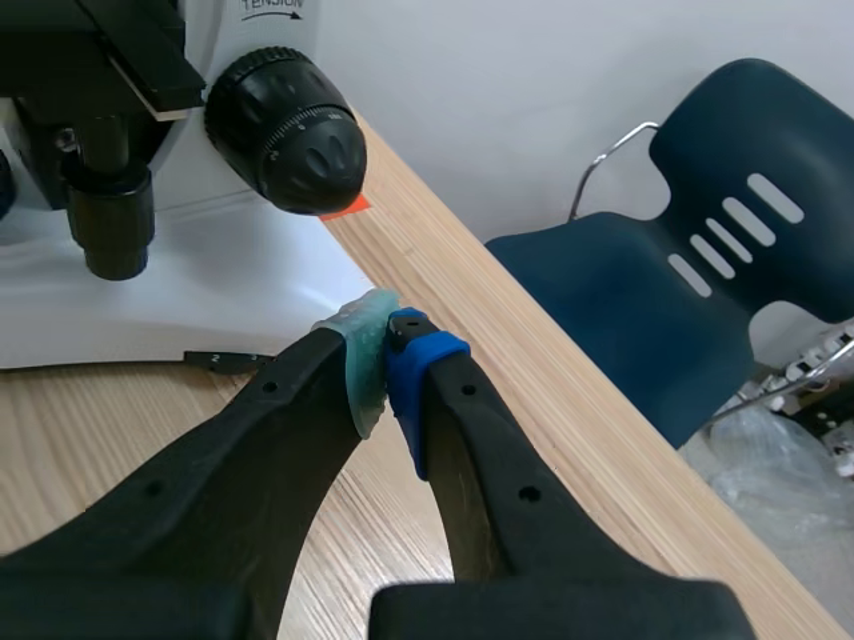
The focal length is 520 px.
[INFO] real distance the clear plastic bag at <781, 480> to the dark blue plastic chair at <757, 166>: 92.0 cm
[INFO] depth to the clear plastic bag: 135.2 cm
